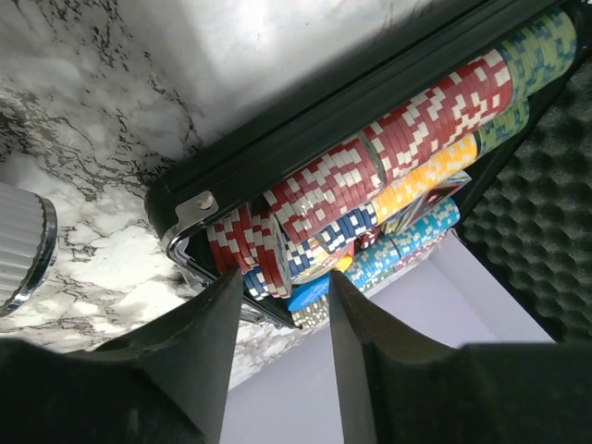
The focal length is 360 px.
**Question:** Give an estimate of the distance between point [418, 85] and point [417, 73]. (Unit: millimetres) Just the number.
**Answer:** 6

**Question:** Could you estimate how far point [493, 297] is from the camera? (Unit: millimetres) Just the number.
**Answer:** 657

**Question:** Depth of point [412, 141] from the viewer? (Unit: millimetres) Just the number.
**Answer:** 148

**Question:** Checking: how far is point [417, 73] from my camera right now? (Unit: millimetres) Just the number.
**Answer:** 137

